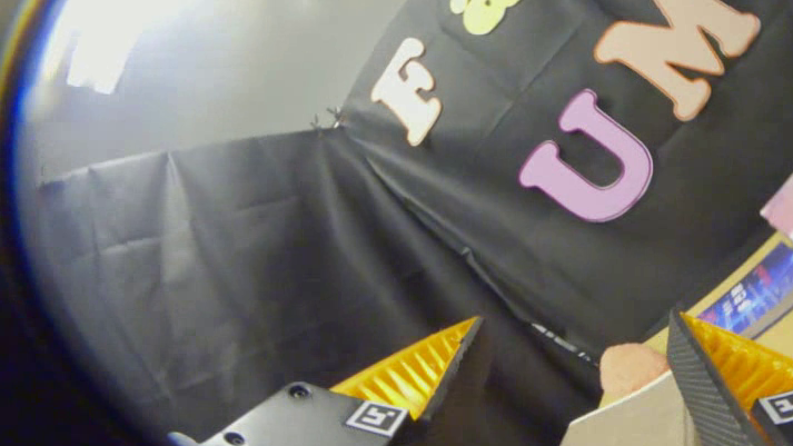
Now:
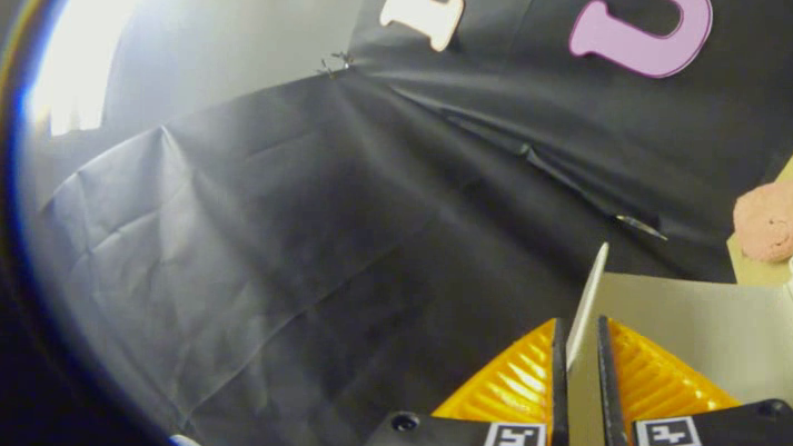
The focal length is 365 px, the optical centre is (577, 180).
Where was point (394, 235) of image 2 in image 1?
[340, 307]
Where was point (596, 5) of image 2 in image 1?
[549, 145]
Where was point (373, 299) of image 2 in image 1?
[315, 355]
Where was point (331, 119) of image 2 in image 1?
[310, 184]
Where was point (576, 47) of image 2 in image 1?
[524, 179]
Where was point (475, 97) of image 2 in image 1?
[434, 195]
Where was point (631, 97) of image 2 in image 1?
[563, 230]
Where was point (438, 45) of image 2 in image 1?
[413, 140]
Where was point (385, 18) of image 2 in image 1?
[375, 95]
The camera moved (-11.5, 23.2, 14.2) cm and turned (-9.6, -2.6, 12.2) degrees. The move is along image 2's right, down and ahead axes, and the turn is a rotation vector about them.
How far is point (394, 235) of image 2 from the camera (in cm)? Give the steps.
In image 1: (340, 307)
Lens distortion: too large to triangulate
Depth ≈ 69.4 cm
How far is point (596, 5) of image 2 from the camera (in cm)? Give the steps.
In image 1: (549, 145)
Lens distortion: too large to triangulate
Depth ≈ 79.7 cm
